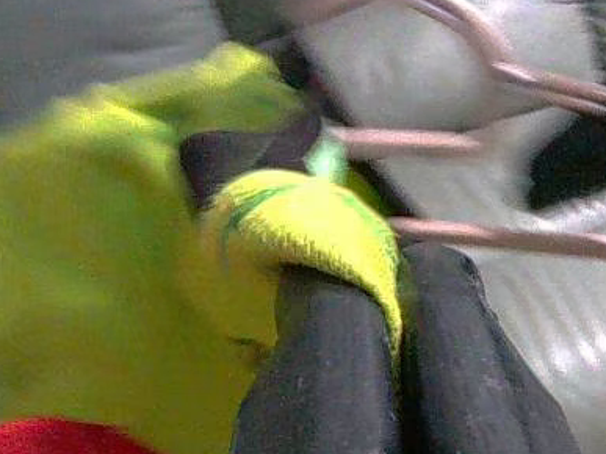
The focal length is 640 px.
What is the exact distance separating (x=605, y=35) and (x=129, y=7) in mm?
705

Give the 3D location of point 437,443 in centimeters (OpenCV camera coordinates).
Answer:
(1.3, 2.0, 5.9)

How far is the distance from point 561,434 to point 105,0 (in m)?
0.96

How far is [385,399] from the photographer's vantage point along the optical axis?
6.1 cm

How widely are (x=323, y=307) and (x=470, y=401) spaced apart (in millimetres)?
18

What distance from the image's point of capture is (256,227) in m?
0.08

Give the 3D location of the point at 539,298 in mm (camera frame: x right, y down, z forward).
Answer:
(241, 73, 638)

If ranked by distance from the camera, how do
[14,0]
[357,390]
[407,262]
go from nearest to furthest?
[357,390], [407,262], [14,0]

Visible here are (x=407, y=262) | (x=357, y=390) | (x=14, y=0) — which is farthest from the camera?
(x=14, y=0)

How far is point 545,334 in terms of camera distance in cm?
60.3

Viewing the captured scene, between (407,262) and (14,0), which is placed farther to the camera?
(14,0)

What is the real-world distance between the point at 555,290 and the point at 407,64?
1.434 ft

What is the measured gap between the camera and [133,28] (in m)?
0.92

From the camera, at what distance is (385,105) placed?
3.086ft

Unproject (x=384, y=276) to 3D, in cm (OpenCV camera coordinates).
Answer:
(1.0, 0.6, 7.6)

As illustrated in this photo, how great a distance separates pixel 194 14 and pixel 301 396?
973 mm

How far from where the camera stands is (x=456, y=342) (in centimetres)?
6.6

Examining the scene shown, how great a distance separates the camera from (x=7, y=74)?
36.07 inches

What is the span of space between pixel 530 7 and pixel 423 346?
3.255 ft

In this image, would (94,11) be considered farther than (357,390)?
Yes

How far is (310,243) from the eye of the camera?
0.251 ft

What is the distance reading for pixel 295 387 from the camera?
62 mm
